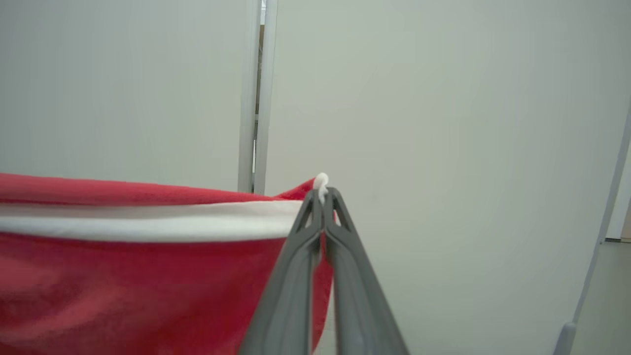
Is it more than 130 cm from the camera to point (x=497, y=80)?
no

